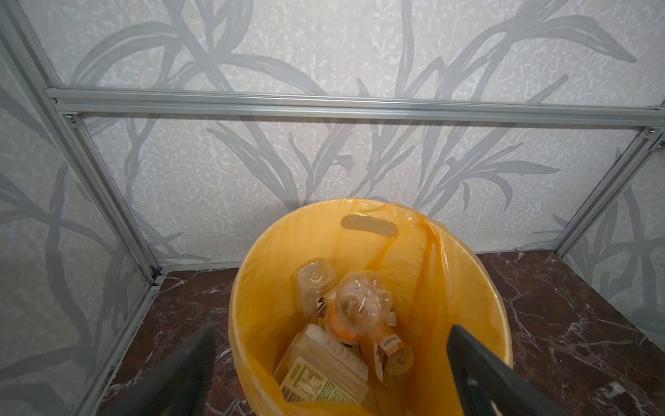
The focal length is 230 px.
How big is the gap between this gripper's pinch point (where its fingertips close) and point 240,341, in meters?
0.125

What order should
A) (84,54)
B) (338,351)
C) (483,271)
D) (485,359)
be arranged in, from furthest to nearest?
(84,54)
(338,351)
(483,271)
(485,359)

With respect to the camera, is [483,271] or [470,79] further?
[470,79]

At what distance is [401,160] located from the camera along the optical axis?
535 mm

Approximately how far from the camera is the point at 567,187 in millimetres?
626

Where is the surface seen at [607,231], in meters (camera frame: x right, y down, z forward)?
(0.750, 0.062, 0.632)

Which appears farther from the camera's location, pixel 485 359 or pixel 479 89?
pixel 479 89

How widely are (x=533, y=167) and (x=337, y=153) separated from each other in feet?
1.630

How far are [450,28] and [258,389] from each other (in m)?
0.537

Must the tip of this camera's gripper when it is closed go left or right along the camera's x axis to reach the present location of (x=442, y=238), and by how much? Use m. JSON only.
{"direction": "right", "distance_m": 0.143}

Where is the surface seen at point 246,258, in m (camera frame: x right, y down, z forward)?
(-0.090, 0.051, 0.249)

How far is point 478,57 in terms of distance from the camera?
43.2cm

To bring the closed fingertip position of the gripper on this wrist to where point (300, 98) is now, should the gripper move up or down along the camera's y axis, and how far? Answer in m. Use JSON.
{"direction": "up", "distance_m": 0.229}

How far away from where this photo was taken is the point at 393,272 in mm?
379

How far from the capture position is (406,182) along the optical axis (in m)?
0.568

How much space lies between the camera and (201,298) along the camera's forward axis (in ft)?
1.767

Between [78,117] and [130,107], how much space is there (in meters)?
0.112

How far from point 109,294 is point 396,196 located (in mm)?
682

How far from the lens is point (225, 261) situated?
641 mm

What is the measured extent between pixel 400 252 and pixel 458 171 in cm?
32.5

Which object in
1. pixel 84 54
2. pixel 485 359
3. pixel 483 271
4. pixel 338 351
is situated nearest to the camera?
pixel 485 359

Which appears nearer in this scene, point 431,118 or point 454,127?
point 431,118

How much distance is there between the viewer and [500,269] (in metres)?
0.650

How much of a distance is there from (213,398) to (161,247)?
36.5 cm

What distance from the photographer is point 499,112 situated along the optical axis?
0.475 metres

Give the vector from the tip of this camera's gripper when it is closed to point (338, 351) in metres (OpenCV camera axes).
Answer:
(0.010, 0.127, 0.214)

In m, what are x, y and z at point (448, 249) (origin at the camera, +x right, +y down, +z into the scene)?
(0.146, 0.049, 0.290)
